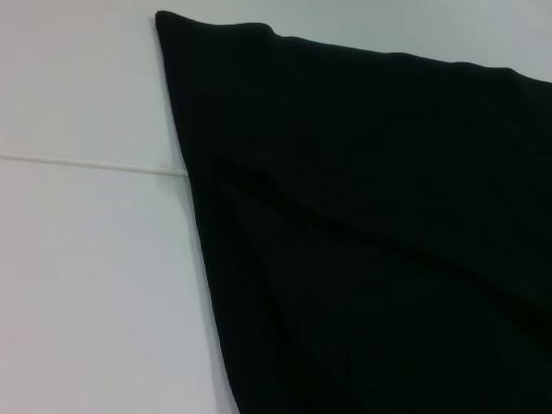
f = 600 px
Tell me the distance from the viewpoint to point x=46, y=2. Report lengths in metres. I'd say 0.418 m.
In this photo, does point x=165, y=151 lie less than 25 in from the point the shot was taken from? Yes.
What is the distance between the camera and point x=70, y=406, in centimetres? That's 20.2 cm.
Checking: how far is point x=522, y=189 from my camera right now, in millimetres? Roughly 408 mm from the viewpoint.
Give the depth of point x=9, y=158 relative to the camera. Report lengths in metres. 0.286 m or so.
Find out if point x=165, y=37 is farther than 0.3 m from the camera Yes.
